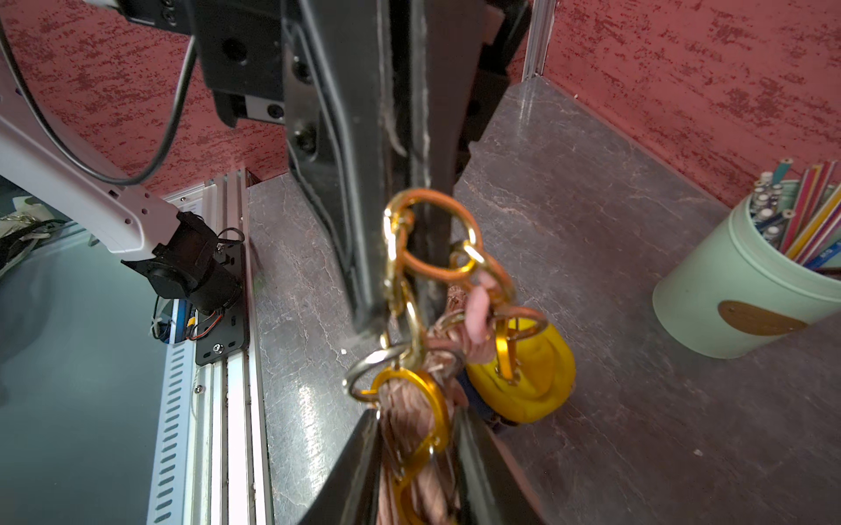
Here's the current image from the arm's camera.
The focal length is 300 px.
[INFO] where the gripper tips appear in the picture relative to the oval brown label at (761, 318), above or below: Below.
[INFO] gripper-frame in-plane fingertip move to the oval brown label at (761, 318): 31.4 cm to the right and 7.9 cm down.
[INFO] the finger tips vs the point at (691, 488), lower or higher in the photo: Higher.
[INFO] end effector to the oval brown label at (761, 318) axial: 15.7 cm.
